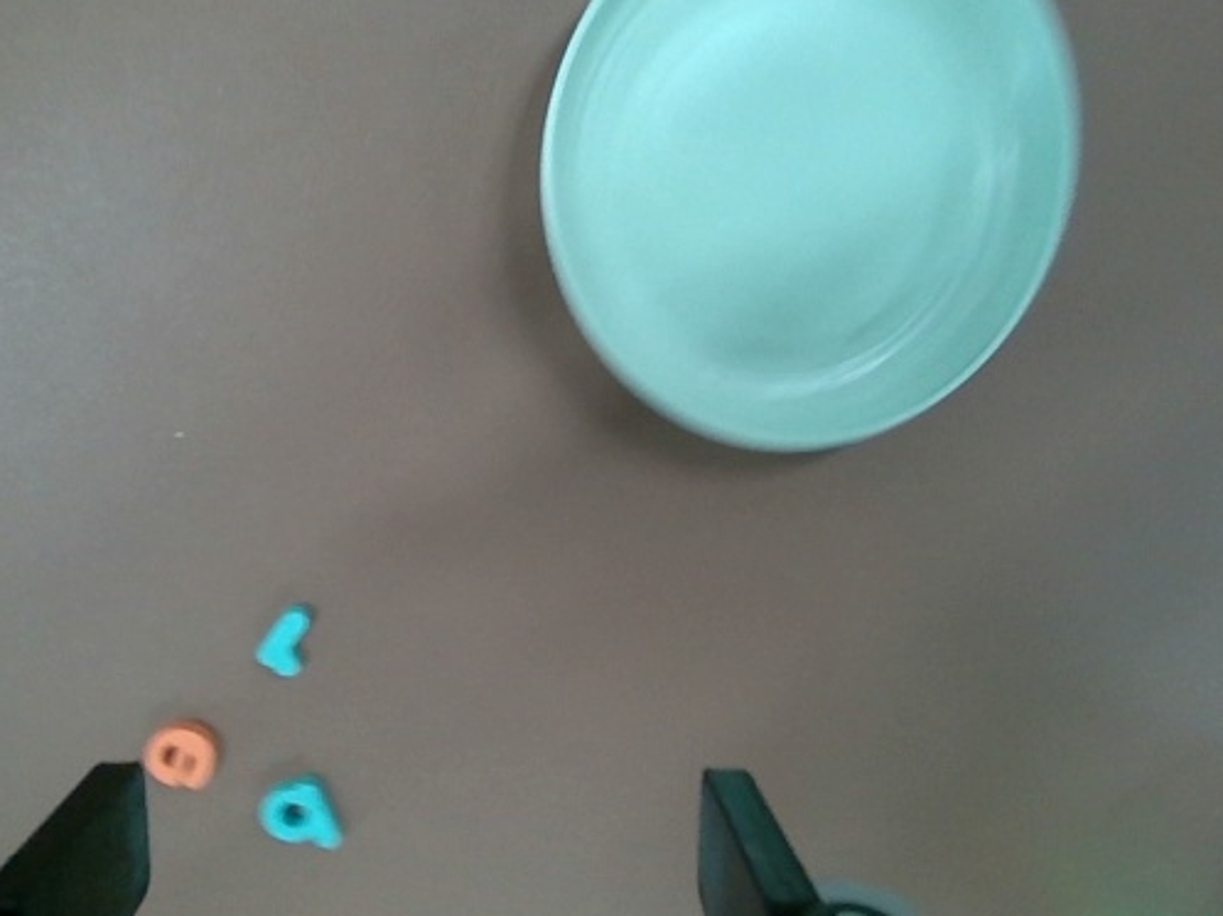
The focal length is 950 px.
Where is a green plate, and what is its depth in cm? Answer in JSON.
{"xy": [814, 124], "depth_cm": 35.1}
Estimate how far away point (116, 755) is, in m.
0.380
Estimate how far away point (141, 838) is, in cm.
15.0
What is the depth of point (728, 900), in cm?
13.0
